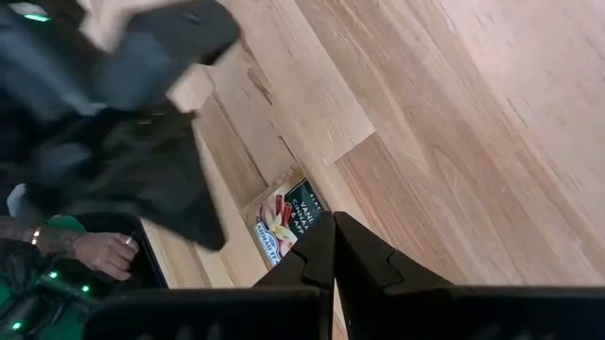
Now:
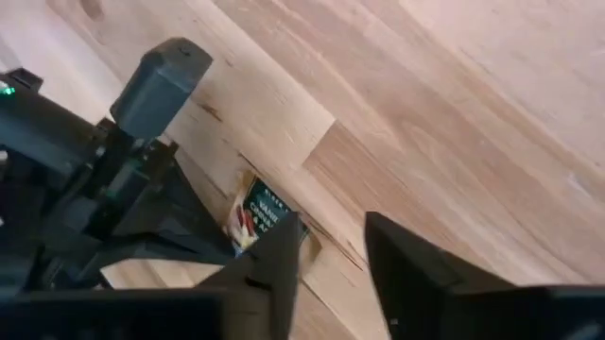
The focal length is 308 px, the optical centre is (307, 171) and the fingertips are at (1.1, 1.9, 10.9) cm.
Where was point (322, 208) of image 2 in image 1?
[343, 207]
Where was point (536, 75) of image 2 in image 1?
[571, 142]
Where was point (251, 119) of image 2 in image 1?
[299, 108]
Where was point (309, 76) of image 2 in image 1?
[361, 84]
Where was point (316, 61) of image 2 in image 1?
[370, 73]
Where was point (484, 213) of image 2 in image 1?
[488, 252]
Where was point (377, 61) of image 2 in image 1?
[427, 89]
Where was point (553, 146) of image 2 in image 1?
[567, 209]
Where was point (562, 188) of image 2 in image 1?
[566, 250]
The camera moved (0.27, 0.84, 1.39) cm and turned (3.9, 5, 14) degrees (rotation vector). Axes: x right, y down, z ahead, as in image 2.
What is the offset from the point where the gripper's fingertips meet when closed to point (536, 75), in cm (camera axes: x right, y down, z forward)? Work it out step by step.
Match in image 1: (571, 142)
Lens distortion: small
With the camera's turn undone = (571, 142) rotated by (-3.9, -5, -14) degrees = (514, 109)
Disparity in y = 109 - 75 = 34 px
Pixels from centre = 109 - 171 = -62 px
Depth = (focal length * move down - pixels from centre * move ahead) / disparity = (308 * 0.84 - (-62) * 1.39) / 34 = (258.72 - (-86.18)) / 34 = 344.9 / 34 = 10.1 cm
Right of the camera = (x - centre x) * depth / focal length = (536 - 307) * 10.1 / 308 = 7.5 cm
Down from the camera = (y - centre y) * depth / focal length = (75 - 171) * 10.1 / 308 = -3.1 cm
From the fingertips = (right, down, depth) - fingertips = (7.5, -3.1, 10.1) - (1.1, 1.9, 10.9) = (6.4, -5.0, -0.8) cm
Is that point where the fingertips would close? no
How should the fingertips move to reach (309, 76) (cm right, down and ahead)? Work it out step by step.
Match in image 1: (361, 84)
Lens distortion: small
With the camera's turn undone = (361, 84) rotated by (-3.9, -5, -14) degrees = (314, 100)
Disparity in y = 100 - 76 = 24 px
Pixels from centre = 100 - 171 = -71 px
Depth = (focal length * move down - pixels from centre * move ahead) / disparity = (308 * 0.84 - (-71) * 1.39) / 24 = (258.72 - (-98.69)) / 24 = 357.41 / 24 = 14.9 cm
Right of the camera = (x - centre x) * depth / focal length = (309 - 307) * 14.9 / 308 = 0.1 cm
Down from the camera = (y - centre y) * depth / focal length = (76 - 171) * 14.9 / 308 = -4.6 cm
From the fingertips = (right, down, depth) - fingertips = (0.1, -4.6, 14.9) - (1.1, 1.9, 10.9) = (-1.0, -6.5, 4.0) cm
Is that point where the fingertips would close? no
